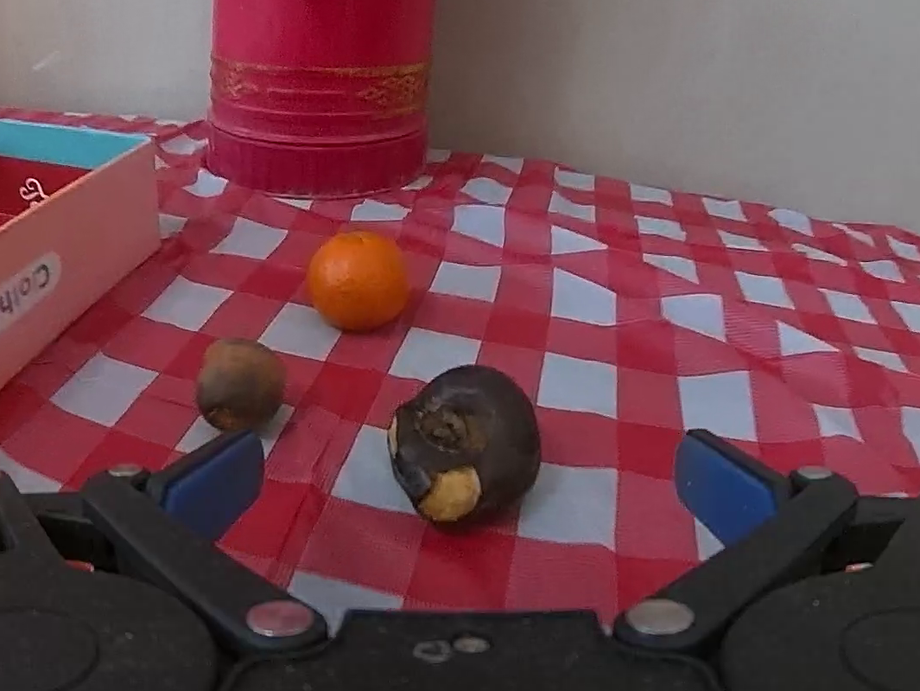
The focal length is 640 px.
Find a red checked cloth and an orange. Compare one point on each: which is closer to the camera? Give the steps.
Red checked cloth: pixel (865, 305), depth: about 32.6 cm
Orange: pixel (356, 278), depth: about 24.3 cm
Comparison: 24.3 < 32.6
Closer: orange
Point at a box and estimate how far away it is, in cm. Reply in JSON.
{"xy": [20, 220], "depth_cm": 18.4}
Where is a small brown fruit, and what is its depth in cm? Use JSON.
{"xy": [240, 383], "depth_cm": 18.3}
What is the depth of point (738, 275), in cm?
34.0
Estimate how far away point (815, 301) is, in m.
0.323
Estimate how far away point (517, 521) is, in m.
0.178
